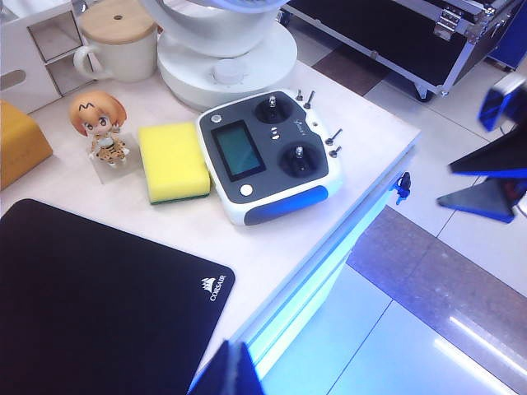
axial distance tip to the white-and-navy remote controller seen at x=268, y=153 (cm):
34
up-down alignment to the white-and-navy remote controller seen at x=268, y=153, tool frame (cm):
down 9
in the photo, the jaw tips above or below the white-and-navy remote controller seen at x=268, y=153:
below
